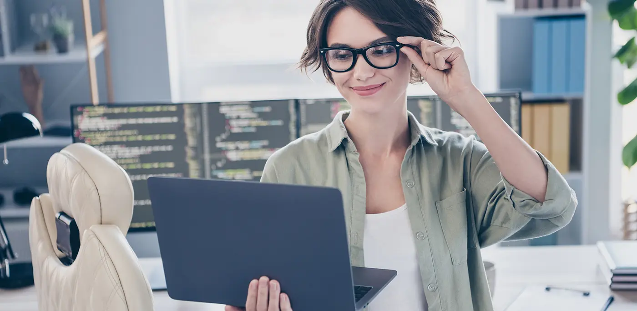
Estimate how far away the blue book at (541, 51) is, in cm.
278.3
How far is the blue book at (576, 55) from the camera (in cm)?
275.0
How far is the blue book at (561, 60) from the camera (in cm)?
277.0
